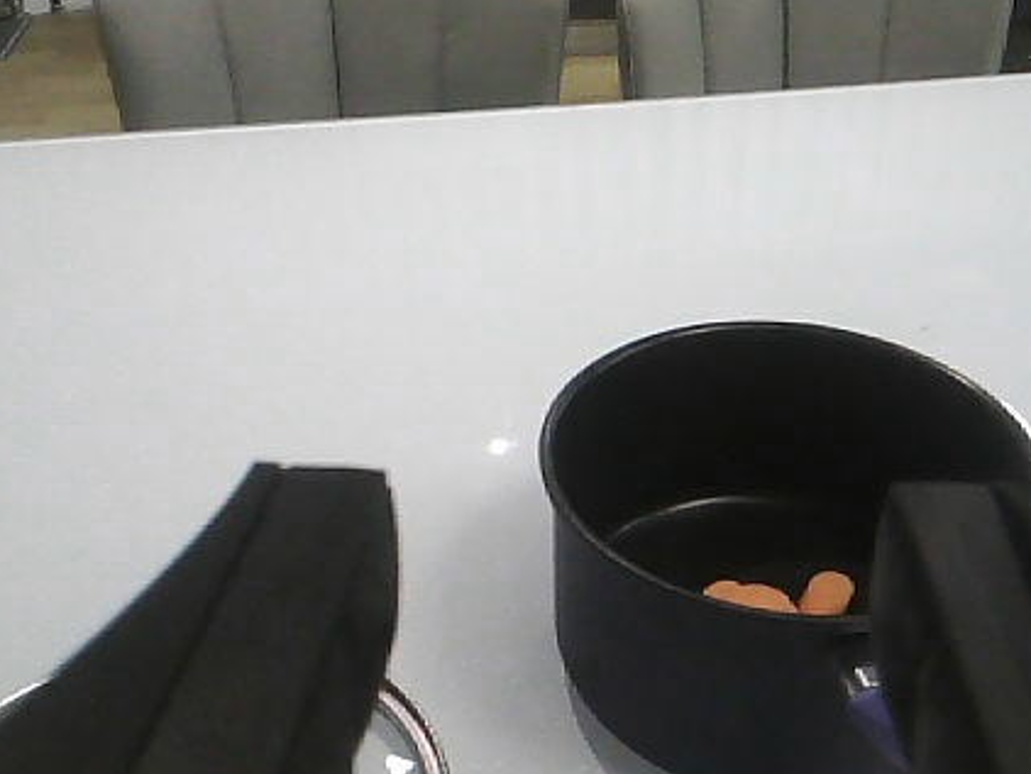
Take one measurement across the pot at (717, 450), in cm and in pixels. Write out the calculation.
Physical size ≈ 17.1 cm
Edges: (645, 756), (858, 336)
Size in the image = √((858 - 645)² + (756 - 336)²) = 471 px
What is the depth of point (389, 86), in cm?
136.3
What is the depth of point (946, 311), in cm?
67.8
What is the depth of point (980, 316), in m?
0.674
